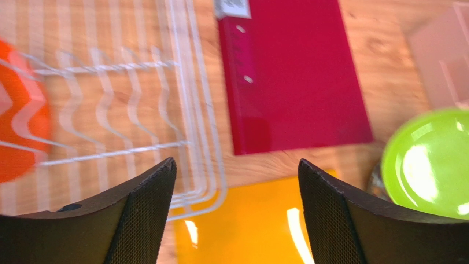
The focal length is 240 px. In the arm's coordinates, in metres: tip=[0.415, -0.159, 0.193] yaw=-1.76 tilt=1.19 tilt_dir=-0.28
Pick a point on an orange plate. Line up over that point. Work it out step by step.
Orange plate: pixel (25, 116)
Spot straight below the gripper: (208, 187)
Offset right in the picture ≈ -0.207 m
Offset up in the picture ≈ 0.067 m
Picture right, in the arm's axes = (cos(yaw), sin(yaw)) = (cos(-1.76), sin(-1.76)) = (-0.188, -0.982)
Picture up, in the arm's axes = (-sin(yaw), cos(yaw)) = (0.982, -0.188)
Move = offset right × picture right + offset up × picture up = -0.207 × (-0.188, -0.982) + 0.067 × (0.982, -0.188) = (0.105, 0.191) m
Goal = tip + move = (0.415, -0.159) + (0.105, 0.191) = (0.520, 0.032) m
Length of the move = √(0.105² + 0.191²) = 0.218 m
Lined up already (within 0.02 m)? 0.218 ≥ 0.02, so no
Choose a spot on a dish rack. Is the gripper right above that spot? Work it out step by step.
Dish rack: pixel (111, 50)
Spot straight below the gripper: (208, 187)
Offset right in the picture ≈ -0.145 m
Offset up in the picture ≈ 0.182 m
Picture right, in the arm's axes = (cos(yaw), sin(yaw)) = (cos(-1.76), sin(-1.76)) = (-0.188, -0.982)
Picture up, in the arm's axes = (-sin(yaw), cos(yaw)) = (0.982, -0.188)
Move = offset right × picture right + offset up × picture up = -0.145 × (-0.188, -0.982) + 0.182 × (0.982, -0.188) = (0.206, 0.108) m
Goal = tip + move = (0.415, -0.159) + (0.206, 0.108) = (0.621, -0.051) m
Length of the move = √(0.206² + 0.108²) = 0.233 m
Lined up (within 0.02 m)? 0.233 ≥ 0.02, so no
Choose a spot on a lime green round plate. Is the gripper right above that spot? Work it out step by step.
Lime green round plate: pixel (425, 156)
Spot straight below the gripper: (208, 187)
Offset right in the picture ≈ 0.302 m
Offset up in the picture ≈ 0.046 m
Picture right, in the arm's axes = (cos(yaw), sin(yaw)) = (cos(-1.76), sin(-1.76)) = (-0.188, -0.982)
Picture up, in the arm's axes = (-sin(yaw), cos(yaw)) = (0.982, -0.188)
Move = offset right × picture right + offset up × picture up = 0.302 × (-0.188, -0.982) + 0.046 × (0.982, -0.188) = (-0.012, -0.305) m
Goal = tip + move = (0.415, -0.159) + (-0.012, -0.305) = (0.403, -0.464) m
Length of the move = √((-0.012)² + (-0.305)²) = 0.305 m
Lined up (within 0.02 m)? 0.305 ≥ 0.02, so no
